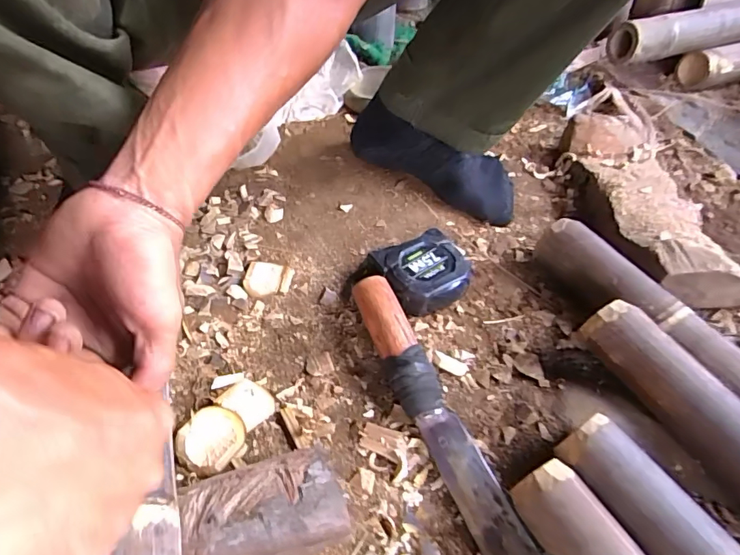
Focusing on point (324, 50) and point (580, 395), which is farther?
point (580, 395)

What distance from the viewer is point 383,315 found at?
441 mm

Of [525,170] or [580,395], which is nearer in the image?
[580,395]

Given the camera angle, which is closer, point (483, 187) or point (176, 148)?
point (176, 148)

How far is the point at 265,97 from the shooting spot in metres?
0.285

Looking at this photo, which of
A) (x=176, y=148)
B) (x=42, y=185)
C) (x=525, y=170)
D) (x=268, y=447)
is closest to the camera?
(x=176, y=148)

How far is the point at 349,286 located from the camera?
504 mm

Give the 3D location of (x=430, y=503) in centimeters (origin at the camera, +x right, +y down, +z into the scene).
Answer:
(4.6, 17.9, 38.2)

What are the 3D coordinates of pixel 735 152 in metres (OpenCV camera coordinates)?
(0.496, -0.170, 0.722)

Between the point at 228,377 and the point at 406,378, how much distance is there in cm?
15.3

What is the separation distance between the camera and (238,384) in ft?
1.340

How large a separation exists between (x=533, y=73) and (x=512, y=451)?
34.8 centimetres

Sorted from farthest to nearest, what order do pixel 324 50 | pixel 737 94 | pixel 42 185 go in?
pixel 737 94, pixel 42 185, pixel 324 50

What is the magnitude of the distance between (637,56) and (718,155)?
0.172m

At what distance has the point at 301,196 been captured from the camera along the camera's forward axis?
583 millimetres

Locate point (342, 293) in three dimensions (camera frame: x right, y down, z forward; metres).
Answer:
(-0.030, 0.017, 0.498)

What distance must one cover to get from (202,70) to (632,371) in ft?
1.311

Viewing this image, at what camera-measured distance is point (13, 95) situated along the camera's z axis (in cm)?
22.8

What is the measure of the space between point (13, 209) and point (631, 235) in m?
0.680

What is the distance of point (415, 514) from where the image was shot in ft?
1.230

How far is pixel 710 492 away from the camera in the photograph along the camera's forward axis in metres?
0.416

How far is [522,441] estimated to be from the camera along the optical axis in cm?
41.5

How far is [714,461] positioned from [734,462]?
17mm
